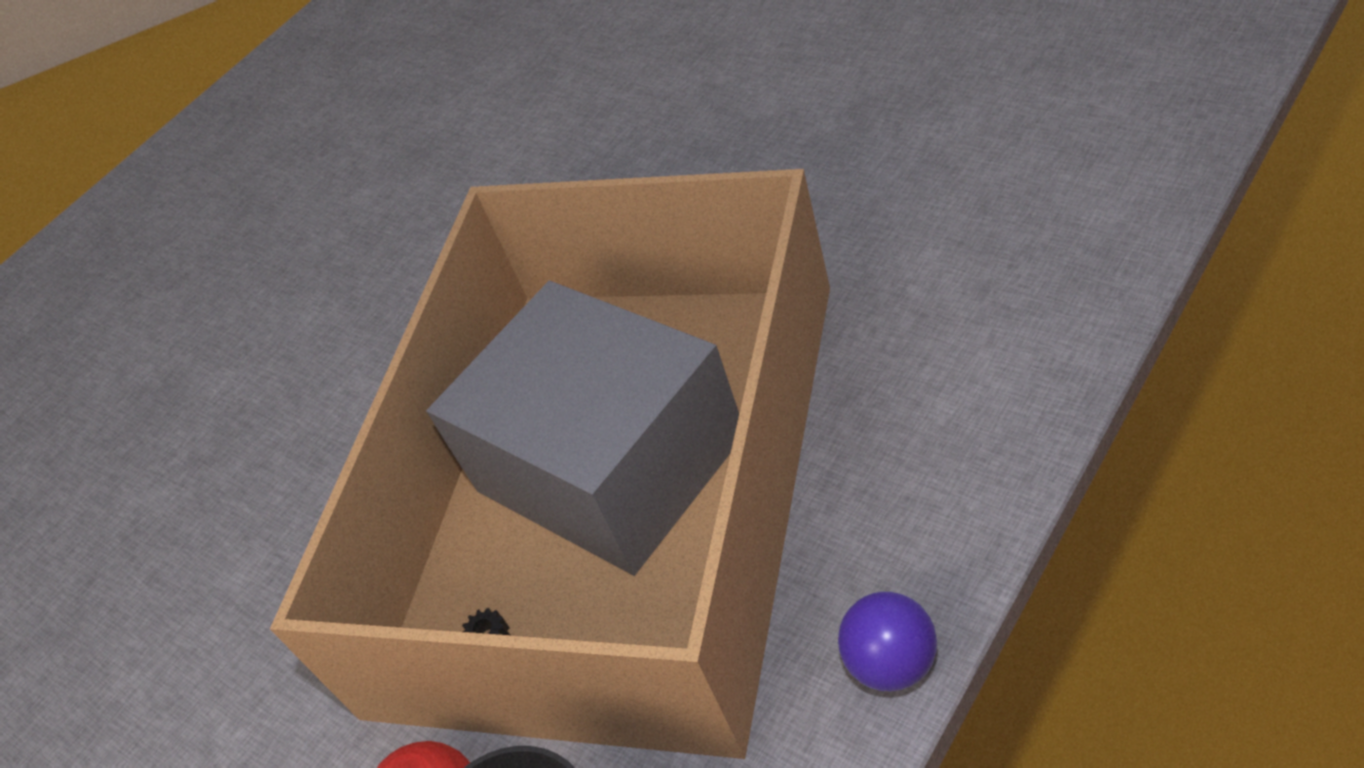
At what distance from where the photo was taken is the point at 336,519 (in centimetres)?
76.8

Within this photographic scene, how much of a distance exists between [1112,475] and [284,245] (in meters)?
1.188

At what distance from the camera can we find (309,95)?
1329mm

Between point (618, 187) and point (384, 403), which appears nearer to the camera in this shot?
point (384, 403)

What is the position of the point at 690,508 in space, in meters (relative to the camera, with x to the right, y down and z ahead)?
(0.006, 0.085, 0.846)

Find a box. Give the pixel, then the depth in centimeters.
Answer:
[591,422], 78.7 centimeters

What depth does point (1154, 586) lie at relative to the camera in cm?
164.4

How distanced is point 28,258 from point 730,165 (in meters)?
0.730

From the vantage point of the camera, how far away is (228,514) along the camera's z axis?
954 mm

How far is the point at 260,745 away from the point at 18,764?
7.28 inches

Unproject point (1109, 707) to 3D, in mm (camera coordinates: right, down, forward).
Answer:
(537, 406, 1554)

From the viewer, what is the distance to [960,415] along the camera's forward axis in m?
0.844

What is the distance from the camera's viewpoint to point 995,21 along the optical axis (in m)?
1.117

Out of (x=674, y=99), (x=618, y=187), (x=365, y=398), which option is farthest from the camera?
(x=674, y=99)

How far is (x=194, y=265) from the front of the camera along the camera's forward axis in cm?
117.8

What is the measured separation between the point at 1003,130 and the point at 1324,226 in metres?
1.211

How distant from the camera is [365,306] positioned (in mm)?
1075
